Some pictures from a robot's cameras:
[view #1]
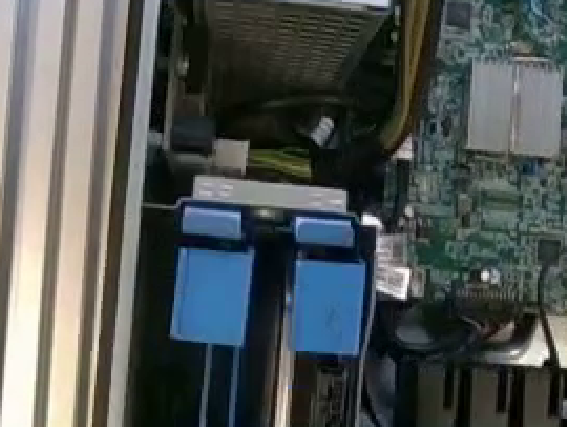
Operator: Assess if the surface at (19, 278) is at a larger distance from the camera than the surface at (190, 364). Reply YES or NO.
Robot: YES
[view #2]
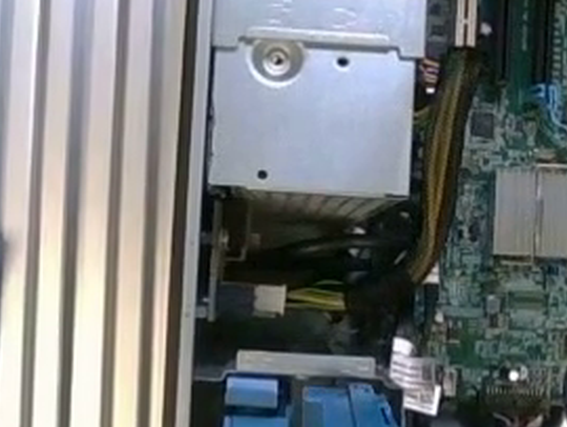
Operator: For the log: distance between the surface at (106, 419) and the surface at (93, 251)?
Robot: Around 3.3 inches, point to point.
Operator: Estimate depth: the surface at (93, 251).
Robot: Roughly 16.4 inches from the viewpoint.
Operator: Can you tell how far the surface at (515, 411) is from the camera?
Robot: The camera is 15.3 inches from the surface at (515, 411).
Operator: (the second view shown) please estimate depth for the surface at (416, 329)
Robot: Roughly 13.6 inches.
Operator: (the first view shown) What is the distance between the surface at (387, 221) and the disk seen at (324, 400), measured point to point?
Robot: Roughly 4.0 inches in a straight line.
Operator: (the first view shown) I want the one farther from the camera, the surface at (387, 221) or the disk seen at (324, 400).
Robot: The surface at (387, 221) is more distant.
